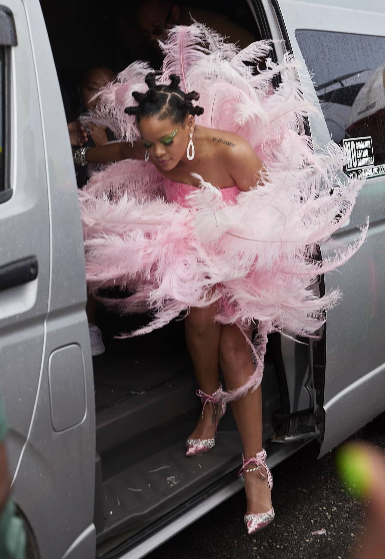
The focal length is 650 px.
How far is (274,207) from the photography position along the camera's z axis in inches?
93.9

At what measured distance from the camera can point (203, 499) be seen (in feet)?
8.44

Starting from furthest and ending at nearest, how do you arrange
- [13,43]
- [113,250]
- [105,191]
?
[105,191] → [113,250] → [13,43]

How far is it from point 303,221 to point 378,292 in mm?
823

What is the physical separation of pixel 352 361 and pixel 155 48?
6.58ft

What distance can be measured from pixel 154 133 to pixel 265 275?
68cm

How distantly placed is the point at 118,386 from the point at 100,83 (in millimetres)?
1545

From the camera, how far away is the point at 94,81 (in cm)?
341

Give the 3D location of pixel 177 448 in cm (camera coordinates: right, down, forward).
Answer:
(-7, 75, 292)

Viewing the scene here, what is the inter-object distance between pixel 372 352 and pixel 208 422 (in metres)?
0.87

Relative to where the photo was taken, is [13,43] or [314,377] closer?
[13,43]

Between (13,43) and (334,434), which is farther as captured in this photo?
(334,434)

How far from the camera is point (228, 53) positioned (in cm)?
269

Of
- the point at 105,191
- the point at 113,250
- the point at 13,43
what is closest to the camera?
the point at 13,43

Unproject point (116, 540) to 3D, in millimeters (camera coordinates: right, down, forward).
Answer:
(-261, 902, 2258)

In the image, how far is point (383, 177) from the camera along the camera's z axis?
3170 millimetres

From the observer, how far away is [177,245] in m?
2.46

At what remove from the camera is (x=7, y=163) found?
1.77 m

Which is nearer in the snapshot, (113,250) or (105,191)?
(113,250)

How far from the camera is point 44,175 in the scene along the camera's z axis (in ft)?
5.93

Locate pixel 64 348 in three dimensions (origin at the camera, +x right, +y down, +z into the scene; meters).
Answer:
(-0.36, 0.20, 1.84)

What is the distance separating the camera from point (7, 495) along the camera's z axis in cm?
80

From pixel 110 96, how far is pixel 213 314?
39.4 inches
